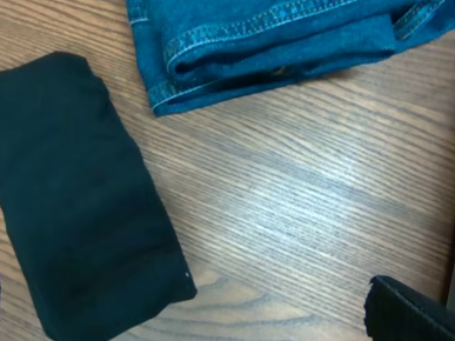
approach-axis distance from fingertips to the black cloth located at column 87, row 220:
13 centimetres
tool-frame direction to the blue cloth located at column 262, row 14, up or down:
Up
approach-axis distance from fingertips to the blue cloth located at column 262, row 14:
16 centimetres
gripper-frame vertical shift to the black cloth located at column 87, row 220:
7 centimetres down
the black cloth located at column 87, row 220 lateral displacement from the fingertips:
6 centimetres left
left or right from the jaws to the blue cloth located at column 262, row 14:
Right
